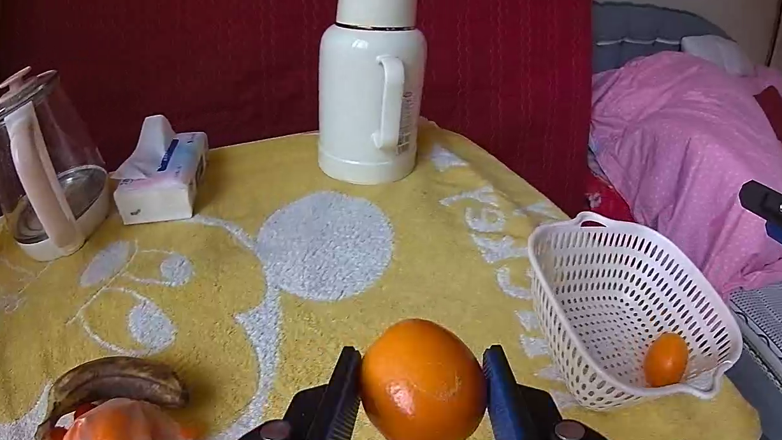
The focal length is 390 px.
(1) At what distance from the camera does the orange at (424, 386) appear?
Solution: Looks like 10.2 centimetres.
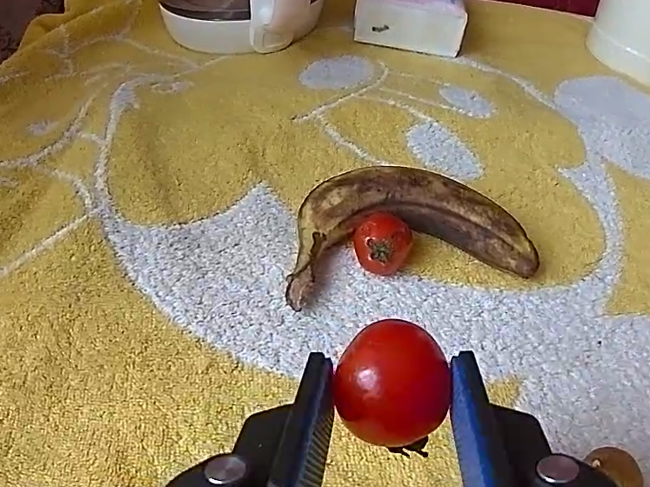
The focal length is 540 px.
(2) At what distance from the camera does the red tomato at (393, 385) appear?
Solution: Looks like 10.8 centimetres.
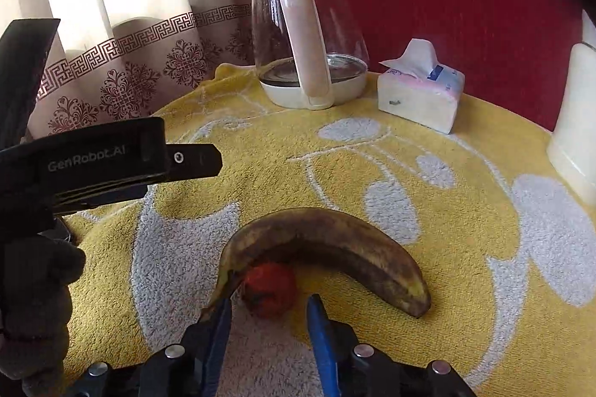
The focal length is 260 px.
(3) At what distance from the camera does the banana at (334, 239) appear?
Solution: Looks like 13.1 centimetres.
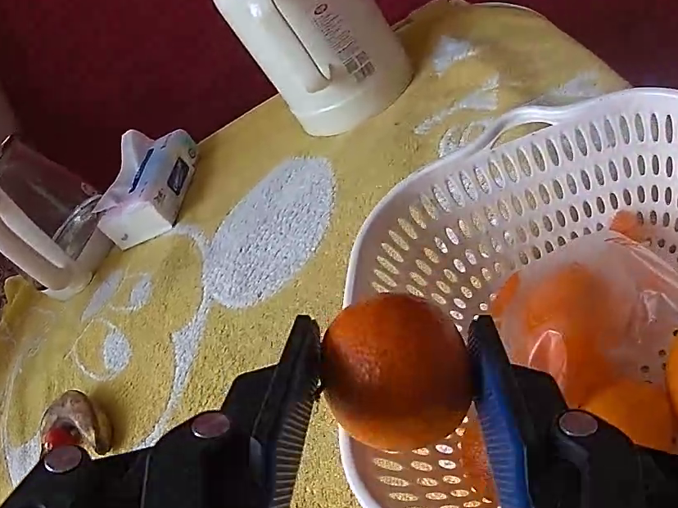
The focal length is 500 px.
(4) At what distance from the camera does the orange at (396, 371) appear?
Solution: Looks like 10.0 centimetres.
